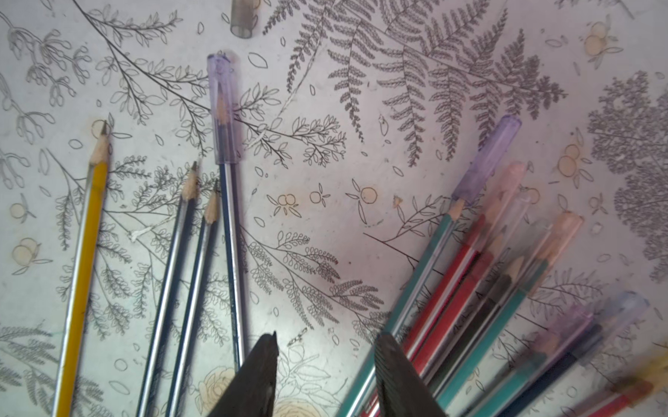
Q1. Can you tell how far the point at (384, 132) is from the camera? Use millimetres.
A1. 132 millimetres

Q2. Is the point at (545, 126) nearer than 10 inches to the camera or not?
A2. yes

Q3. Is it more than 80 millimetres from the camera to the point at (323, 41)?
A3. yes

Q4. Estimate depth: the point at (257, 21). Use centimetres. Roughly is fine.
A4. 12 centimetres

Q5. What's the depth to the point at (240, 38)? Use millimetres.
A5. 123 millimetres

